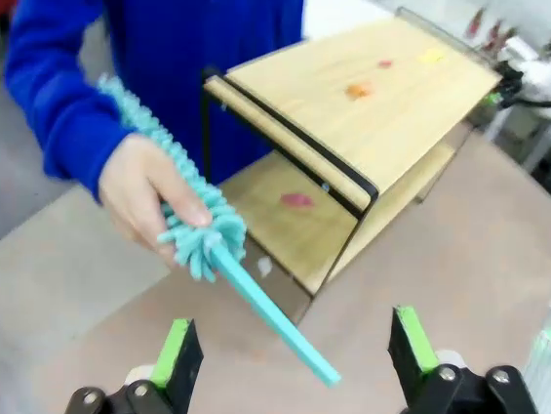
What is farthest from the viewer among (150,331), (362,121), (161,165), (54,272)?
(54,272)

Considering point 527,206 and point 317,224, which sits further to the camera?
point 527,206

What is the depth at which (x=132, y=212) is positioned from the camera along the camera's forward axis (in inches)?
10.22

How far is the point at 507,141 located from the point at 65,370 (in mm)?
3188

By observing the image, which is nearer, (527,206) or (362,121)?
(362,121)

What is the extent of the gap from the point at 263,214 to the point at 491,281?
1.687 ft

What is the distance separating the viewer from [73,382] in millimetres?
440

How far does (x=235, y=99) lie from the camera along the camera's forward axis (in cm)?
32.0

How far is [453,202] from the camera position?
0.740 meters

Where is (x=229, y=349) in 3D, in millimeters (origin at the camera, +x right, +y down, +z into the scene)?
(-70, 217, 511)

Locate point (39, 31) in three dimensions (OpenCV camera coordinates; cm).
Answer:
(-27.9, -21.1, 31.8)

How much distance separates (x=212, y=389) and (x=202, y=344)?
0.237ft

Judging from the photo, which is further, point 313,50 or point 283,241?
point 283,241

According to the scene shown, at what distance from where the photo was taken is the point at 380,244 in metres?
0.653

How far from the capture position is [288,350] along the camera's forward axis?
1.707 feet

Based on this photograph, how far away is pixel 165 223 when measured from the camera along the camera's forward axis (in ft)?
0.862

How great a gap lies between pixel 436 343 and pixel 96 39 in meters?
2.249

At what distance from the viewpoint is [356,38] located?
1.410 feet

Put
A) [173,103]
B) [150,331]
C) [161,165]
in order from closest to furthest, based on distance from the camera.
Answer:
1. [161,165]
2. [150,331]
3. [173,103]

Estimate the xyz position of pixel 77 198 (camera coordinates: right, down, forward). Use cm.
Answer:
(-102.0, -4.8, 163.6)

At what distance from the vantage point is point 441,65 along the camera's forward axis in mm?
425

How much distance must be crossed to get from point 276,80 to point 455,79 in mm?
251

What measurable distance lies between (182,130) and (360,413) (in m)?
0.580
